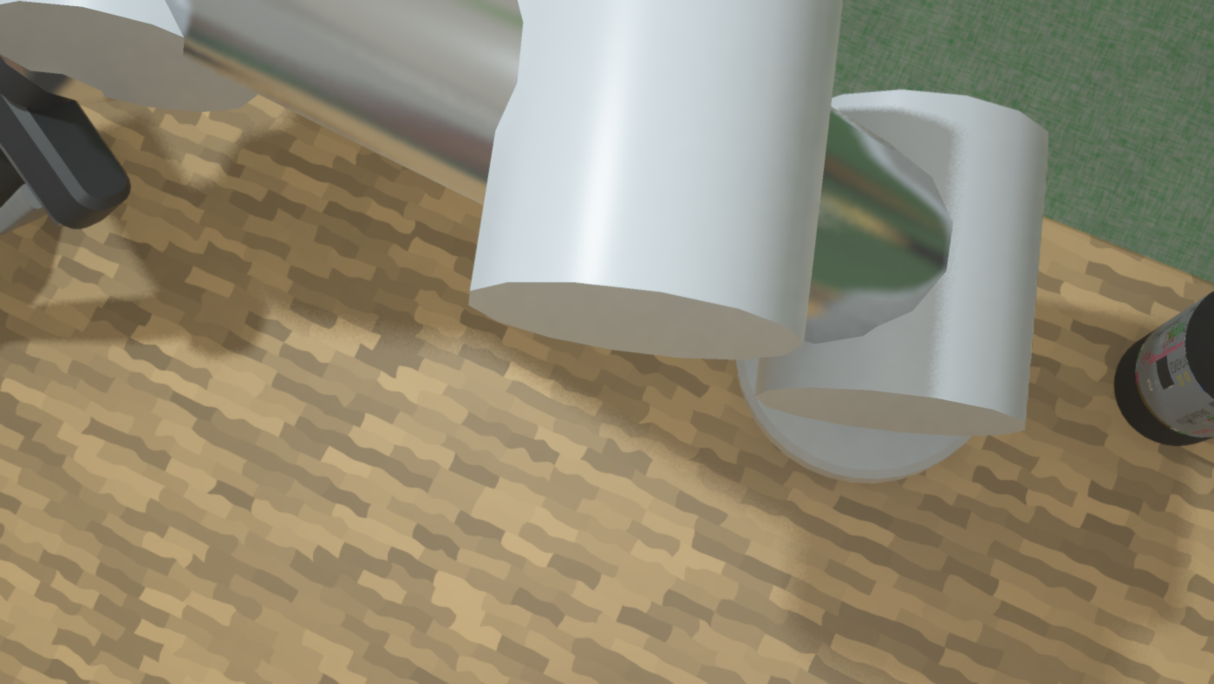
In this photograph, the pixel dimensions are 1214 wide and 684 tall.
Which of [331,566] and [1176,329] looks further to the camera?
[331,566]

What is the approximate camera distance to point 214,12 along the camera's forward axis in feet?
1.457

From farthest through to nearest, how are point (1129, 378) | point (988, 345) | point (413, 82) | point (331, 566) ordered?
1. point (331, 566)
2. point (1129, 378)
3. point (988, 345)
4. point (413, 82)

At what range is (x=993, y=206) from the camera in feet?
1.554

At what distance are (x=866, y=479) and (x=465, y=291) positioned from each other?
24.1 cm

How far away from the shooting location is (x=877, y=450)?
0.653m

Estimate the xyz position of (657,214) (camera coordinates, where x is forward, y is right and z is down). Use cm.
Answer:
(35.4, 1.4, -3.4)

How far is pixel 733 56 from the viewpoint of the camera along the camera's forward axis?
0.365m

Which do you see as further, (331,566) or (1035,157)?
(331,566)

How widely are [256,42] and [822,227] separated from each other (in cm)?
19.8

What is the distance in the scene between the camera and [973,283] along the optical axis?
1.532 ft

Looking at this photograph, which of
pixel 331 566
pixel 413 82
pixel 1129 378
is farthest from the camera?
pixel 331 566

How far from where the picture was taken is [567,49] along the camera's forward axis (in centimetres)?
37.2

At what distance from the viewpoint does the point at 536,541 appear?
0.698 meters

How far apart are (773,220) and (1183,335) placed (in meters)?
0.289

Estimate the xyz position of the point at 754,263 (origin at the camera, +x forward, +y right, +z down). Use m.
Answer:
(0.362, 0.041, -0.022)

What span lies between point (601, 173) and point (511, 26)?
6.6 centimetres

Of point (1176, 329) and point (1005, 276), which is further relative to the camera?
point (1176, 329)

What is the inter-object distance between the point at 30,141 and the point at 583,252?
33.3 centimetres

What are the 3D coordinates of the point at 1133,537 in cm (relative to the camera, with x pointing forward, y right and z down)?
(66.5, 26.7, 9.9)

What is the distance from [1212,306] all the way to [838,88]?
3.313ft

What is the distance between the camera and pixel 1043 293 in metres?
0.693

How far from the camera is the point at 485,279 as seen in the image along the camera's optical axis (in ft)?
1.236
